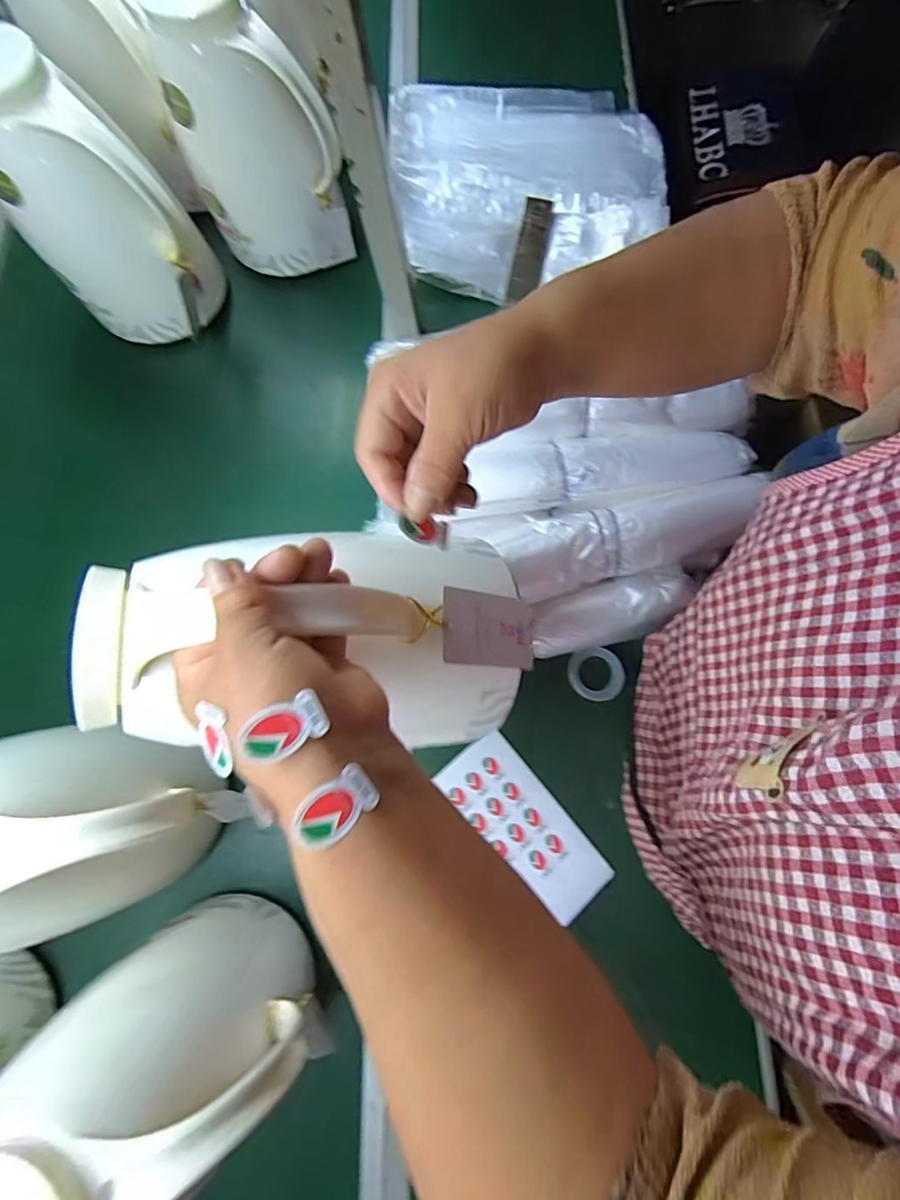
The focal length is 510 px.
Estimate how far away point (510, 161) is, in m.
0.679
